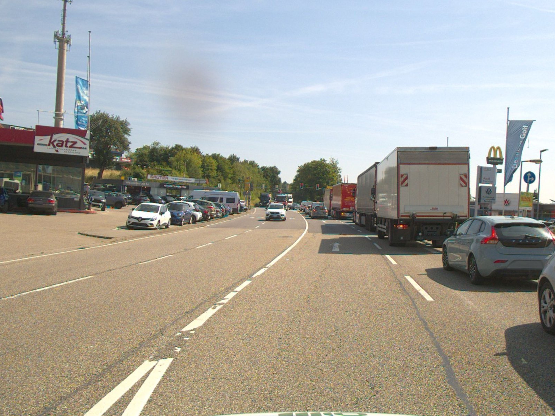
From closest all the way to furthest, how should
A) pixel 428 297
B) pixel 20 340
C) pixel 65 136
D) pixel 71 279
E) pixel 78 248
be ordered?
pixel 20 340 → pixel 428 297 → pixel 71 279 → pixel 78 248 → pixel 65 136

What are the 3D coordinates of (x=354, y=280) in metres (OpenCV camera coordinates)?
(1.64, 1.47, 11.82)

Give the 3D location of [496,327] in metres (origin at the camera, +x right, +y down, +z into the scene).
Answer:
(2.87, 1.50, 7.26)

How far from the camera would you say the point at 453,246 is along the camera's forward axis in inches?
539

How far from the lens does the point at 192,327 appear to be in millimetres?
7133

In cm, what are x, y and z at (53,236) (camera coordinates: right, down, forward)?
(-911, 111, 2312)

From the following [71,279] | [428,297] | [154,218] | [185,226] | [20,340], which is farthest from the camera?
[185,226]

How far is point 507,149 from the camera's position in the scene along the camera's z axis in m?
34.9

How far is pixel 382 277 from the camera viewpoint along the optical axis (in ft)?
40.6

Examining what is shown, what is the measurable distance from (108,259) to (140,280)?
5148 mm

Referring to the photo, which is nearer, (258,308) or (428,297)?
(258,308)

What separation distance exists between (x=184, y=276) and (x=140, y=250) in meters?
7.67

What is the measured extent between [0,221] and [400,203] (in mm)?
19527

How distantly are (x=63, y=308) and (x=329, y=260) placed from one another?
9.21 meters

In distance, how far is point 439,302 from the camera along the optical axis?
9160mm

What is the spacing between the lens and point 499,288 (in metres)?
11.0

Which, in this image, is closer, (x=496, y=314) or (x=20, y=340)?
(x=20, y=340)

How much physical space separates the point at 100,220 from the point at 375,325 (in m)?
31.0

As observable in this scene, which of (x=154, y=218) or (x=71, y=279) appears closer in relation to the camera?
(x=71, y=279)

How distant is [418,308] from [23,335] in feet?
18.2

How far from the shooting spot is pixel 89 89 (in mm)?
39532

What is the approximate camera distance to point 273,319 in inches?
307

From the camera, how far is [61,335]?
267 inches
